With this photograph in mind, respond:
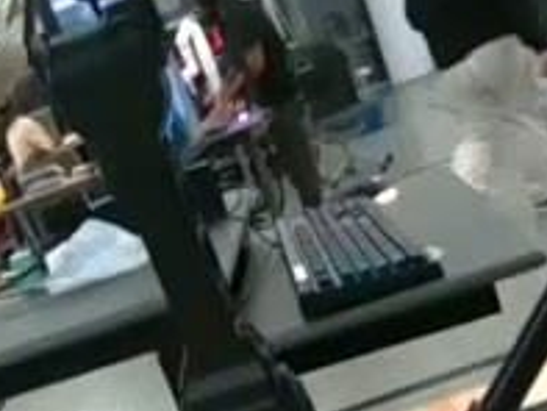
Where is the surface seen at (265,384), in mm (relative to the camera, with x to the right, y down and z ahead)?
(-7, 130, 646)

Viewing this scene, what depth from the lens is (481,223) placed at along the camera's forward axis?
112.4cm

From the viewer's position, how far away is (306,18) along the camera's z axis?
493.1 centimetres

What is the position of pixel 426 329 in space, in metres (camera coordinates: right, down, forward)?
(0.161, 0.134, 0.981)

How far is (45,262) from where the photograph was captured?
1.271 meters

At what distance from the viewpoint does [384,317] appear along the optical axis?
3.175 feet

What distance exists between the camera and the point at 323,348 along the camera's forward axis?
37.75 inches

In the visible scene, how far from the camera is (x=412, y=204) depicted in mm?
1266

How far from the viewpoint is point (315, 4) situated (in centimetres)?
492.7

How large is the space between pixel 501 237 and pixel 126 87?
591mm

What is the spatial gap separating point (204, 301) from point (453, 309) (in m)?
0.422

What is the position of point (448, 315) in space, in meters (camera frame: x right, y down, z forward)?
(0.183, 0.119, 0.978)

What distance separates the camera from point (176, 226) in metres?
0.619

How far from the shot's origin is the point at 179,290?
62.8 centimetres
